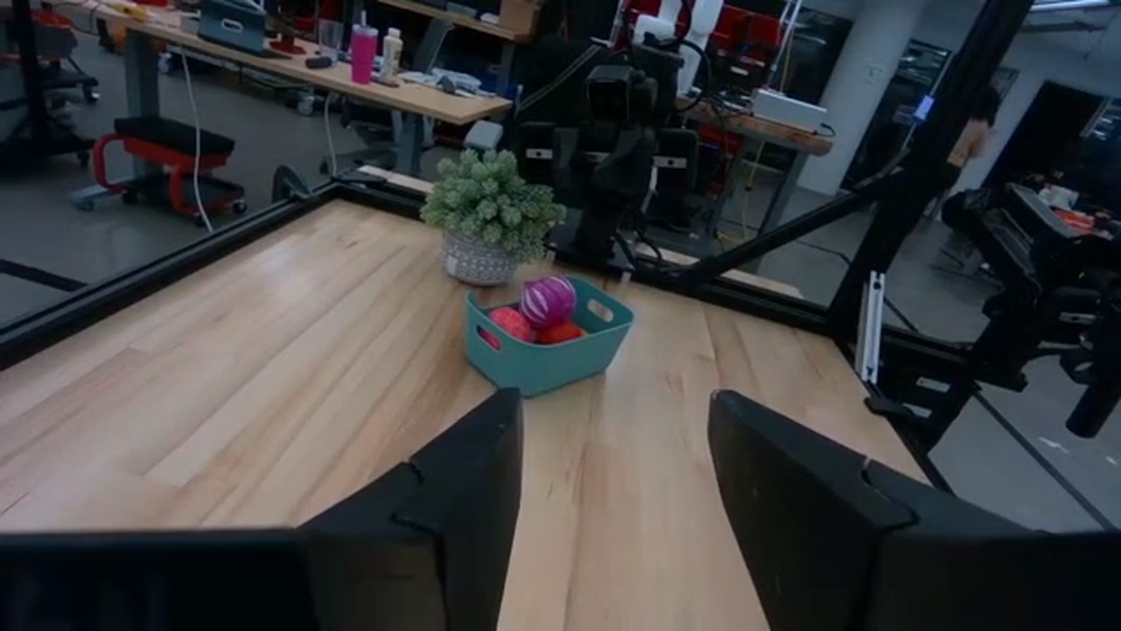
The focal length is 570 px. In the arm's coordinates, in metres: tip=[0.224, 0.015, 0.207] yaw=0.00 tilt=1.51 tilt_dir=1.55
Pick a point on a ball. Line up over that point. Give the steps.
Ball: at (549, 302)
Spot straight below the gripper: below the picture
Gap right in the picture: about 0.011 m
Gap up in the picture: about 0.387 m
Picture right, in the arm's axes = (cos(yaw), sin(yaw)) = (cos(0.00), sin(0.00)) = (1.000, 0.000)
Picture up, in the arm's axes = (-sin(yaw), cos(yaw)) = (0.000, 1.000)
Move = gap right * picture right + gap up * picture up = 0.011 * (1.000, 0.000) + 0.387 * (0.000, 1.000) = (0.011, 0.387) m
New position = tip + move = (0.224, 0.015) + (0.011, 0.387) = (0.235, 0.402) m
Length of the move = sqrt(0.011^2 + 0.387^2) = 0.387 m
Lined up before moving (within 0.02 m)? 0.387 >= 0.02, so no
